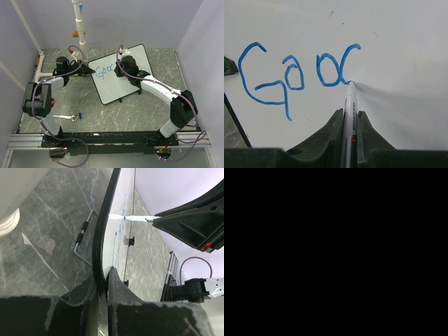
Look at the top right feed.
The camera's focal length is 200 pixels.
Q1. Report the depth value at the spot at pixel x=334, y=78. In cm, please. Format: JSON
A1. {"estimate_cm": 19.3}

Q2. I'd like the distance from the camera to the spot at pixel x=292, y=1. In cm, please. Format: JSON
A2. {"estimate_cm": 17.4}

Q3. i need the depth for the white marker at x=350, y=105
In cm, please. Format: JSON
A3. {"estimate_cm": 14.6}

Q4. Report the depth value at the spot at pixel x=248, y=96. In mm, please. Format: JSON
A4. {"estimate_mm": 225}

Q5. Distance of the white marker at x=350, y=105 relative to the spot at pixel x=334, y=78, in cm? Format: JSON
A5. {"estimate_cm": 5.3}

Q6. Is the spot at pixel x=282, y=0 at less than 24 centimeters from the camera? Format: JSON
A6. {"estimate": true}

